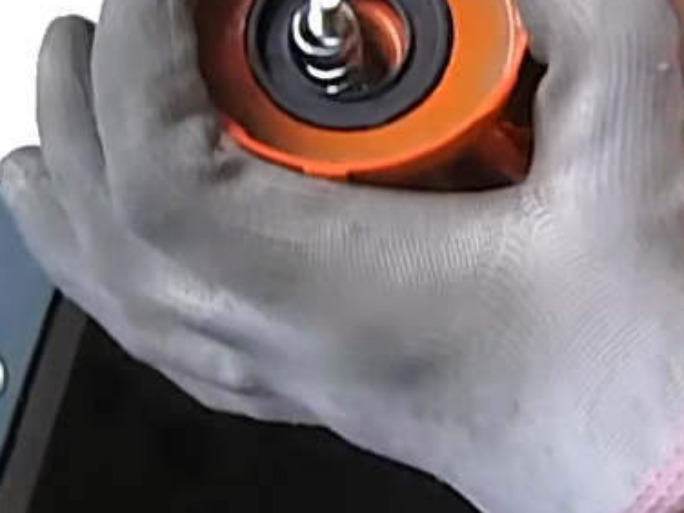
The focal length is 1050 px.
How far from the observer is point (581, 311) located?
0.18 meters

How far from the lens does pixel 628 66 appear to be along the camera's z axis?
169mm

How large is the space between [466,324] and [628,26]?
5.4 cm

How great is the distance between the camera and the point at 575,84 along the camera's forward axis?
171 mm

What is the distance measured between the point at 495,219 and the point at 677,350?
0.04m

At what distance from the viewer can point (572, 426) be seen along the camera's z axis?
0.579 ft

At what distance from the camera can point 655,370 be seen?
0.18m

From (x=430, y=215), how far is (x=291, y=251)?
0.03 m

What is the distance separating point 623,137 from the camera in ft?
0.57

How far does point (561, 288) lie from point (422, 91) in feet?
0.15

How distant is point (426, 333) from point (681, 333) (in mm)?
42

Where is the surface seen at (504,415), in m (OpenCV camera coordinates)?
(0.027, 0.027, 0.179)

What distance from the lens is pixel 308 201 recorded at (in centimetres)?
17.0

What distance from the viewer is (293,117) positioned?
7.54 inches

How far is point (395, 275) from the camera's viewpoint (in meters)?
0.17

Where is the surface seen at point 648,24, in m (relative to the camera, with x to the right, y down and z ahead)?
(0.048, -0.037, 0.167)

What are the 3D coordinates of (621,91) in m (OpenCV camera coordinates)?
(0.045, -0.026, 0.170)

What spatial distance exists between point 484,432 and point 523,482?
0.01 m
